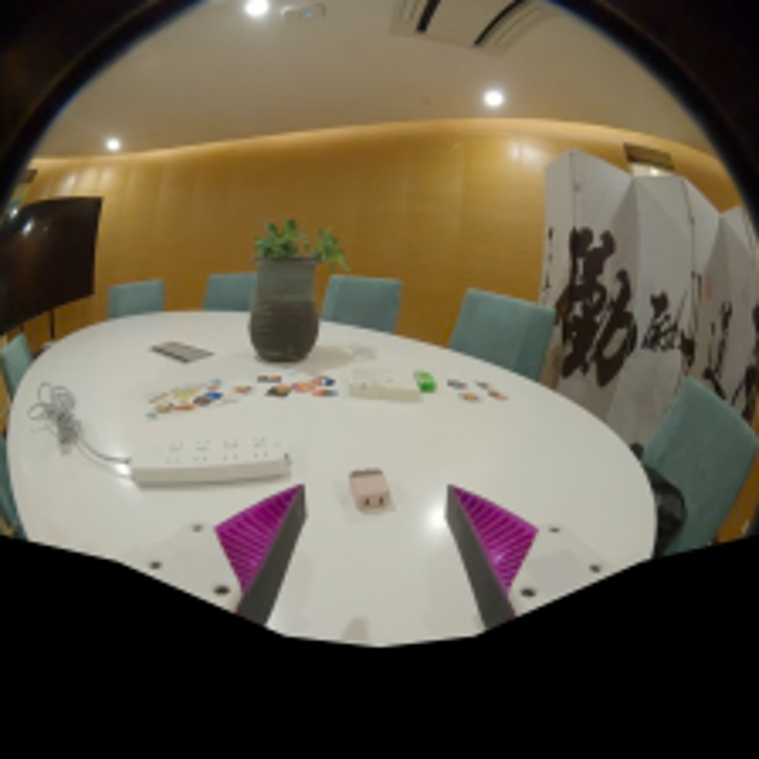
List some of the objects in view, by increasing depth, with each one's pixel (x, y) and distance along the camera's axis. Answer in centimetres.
white power strip: [228, 459], 32.7 cm
white power strip: [364, 381], 62.4 cm
green plant: [276, 245], 64.2 cm
small green box: [425, 381], 68.3 cm
dark ceramic vase: [282, 316], 70.7 cm
teal chair: [513, 333], 122.5 cm
teal chair: [360, 303], 165.9 cm
teal chair: [225, 293], 170.7 cm

